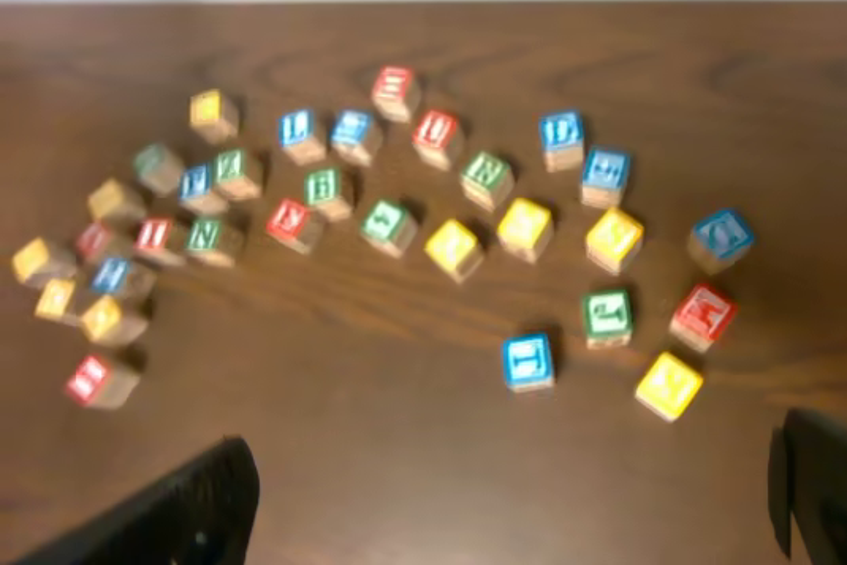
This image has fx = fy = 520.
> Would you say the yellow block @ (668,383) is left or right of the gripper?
I'd say right.
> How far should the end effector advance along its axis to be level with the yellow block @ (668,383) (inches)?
7.8 inches or so.
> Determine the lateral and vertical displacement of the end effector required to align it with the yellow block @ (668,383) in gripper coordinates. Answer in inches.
You'd move 4.1 inches to the right and 4.9 inches down.
